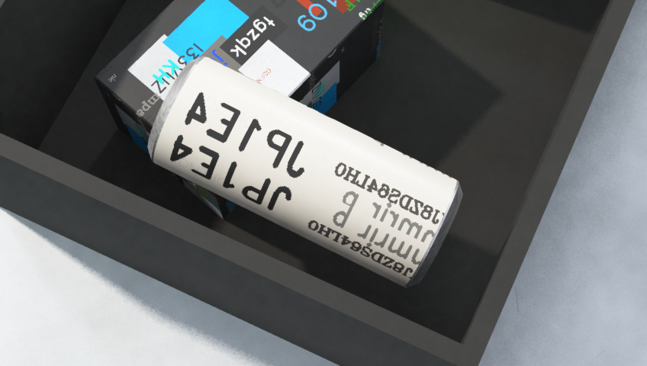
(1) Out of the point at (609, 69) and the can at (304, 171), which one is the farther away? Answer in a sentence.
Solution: As for the point at (609, 69) and the can at (304, 171), the farther away is the point at (609, 69).
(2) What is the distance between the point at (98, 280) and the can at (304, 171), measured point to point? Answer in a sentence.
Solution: The straight-line distance between the point at (98, 280) and the can at (304, 171) is 0.157 metres.
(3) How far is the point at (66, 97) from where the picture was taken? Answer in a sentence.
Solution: In camera coordinates, the point at (66, 97) has a depth of 0.615 metres.
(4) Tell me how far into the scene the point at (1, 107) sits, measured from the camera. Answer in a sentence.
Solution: Measured from the camera, the point at (1, 107) is 0.546 metres away.
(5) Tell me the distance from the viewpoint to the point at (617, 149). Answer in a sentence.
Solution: From the lens, the point at (617, 149) is about 0.607 metres away.
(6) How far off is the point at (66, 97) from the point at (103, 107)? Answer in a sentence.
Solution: A string stretched from the point at (103, 107) to the point at (66, 97) would measure 0.020 metres.
